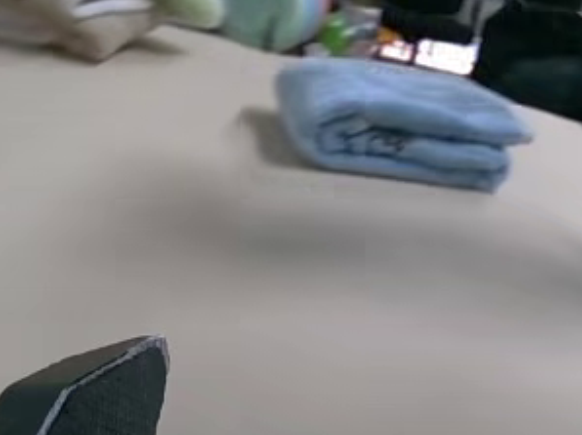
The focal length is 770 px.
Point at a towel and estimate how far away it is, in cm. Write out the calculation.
Location: (372, 118)
Endpoints: (280, 105), (527, 141)
Size in pixels = √((527 − 280)² + (141 − 105)²) = 250 px
Physical size ≈ 15.6 cm
Depth = focal length × physical size / size in pixels = 770 × 15.6 / 250 = 48.0 cm
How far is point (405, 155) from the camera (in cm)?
47.2
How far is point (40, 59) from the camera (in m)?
0.559
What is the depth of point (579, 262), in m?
0.408
